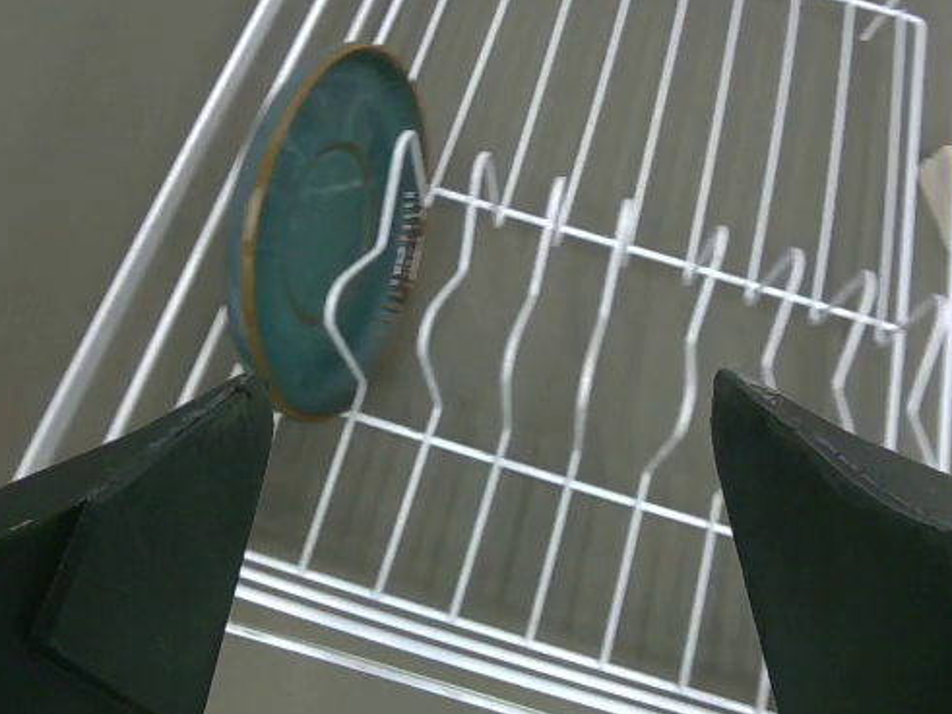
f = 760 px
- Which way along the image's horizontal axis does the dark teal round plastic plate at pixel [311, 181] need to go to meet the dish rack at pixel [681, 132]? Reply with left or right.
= right
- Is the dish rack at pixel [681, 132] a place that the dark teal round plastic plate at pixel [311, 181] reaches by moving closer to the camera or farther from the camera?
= farther
